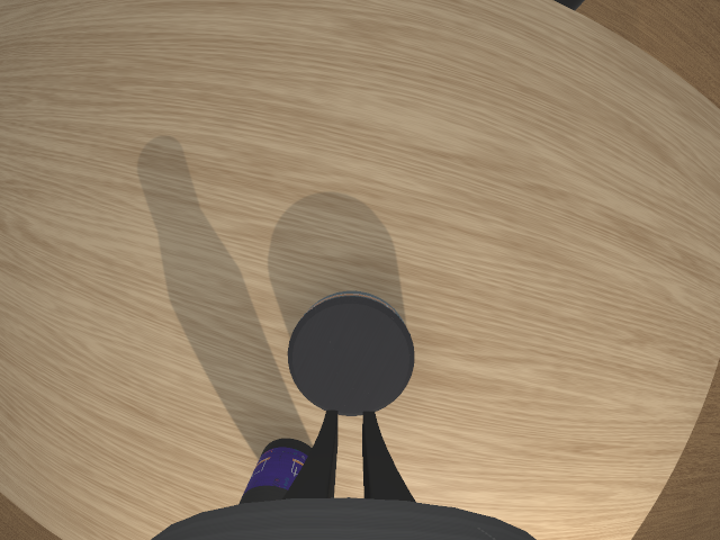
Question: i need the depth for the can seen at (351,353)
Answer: Around 23.2 cm.

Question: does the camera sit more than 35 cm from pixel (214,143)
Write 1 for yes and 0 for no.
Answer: 0

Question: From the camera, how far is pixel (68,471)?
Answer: Around 28.0 cm.

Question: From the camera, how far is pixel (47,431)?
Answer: Around 27.6 cm.

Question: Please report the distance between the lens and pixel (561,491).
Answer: Around 27.9 cm.

